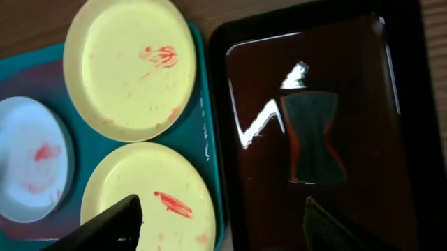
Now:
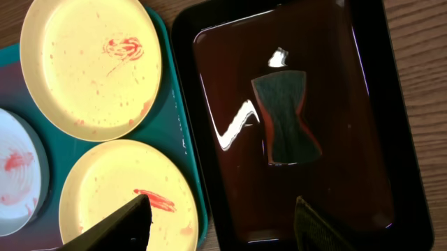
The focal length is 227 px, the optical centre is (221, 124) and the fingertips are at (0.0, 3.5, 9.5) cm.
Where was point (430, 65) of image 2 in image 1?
out of view
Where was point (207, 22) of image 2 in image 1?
[242, 37]
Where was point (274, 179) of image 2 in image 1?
[295, 197]
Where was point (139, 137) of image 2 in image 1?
[165, 141]
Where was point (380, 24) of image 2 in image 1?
[419, 51]
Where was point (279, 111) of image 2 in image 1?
[307, 130]
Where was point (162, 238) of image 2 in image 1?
[177, 243]
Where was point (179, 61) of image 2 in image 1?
[212, 72]
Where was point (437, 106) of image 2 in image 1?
out of view
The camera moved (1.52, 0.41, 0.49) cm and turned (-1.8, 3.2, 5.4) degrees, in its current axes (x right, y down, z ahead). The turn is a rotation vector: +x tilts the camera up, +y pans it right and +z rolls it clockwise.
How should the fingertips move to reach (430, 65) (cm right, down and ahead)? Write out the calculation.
In image 1: out of view, so can't triangulate
Depth by eye ≈ 21.2 cm
Right of the camera ≈ 19.7 cm
Down from the camera ≈ -5.6 cm
Offset = (right, down, depth) - fingertips = (19.7, -5.6, 21.2) - (0.0, 3.5, 9.5) = (19.7, -9.1, 11.7) cm
Is that point where the fingertips would close? no
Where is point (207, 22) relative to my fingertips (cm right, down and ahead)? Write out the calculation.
In image 1: (242, 37)
Lens distortion: small
Without the rotation = (242, 37) rotated by (1.8, -3.2, -5.4) degrees = (221, 28)
Disparity in x = 221 - 207 = 14 px
Pixels from centre = 221 - 221 = 0 px
Depth = (focal length * move right - pixels from centre * move ahead) / disparity = (227 * 1.52 - 0 * 0.49) / 14 = (345.04 - 0) / 14 = 345.04 / 14 = 24.6 cm
Right of the camera = (x - centre x) * depth / focal length = (207 - 221) * 24.6 / 227 = -1.5 cm
Down from the camera = (y - centre y) * depth / focal length = (22 - 124) * 24.6 / 227 = -11.1 cm
Offset = (right, down, depth) - fingertips = (-1.5, -11.1, 24.6) - (0.0, 3.5, 9.5) = (-1.5, -14.6, 15.1) cm
Is that point where the fingertips would close? no
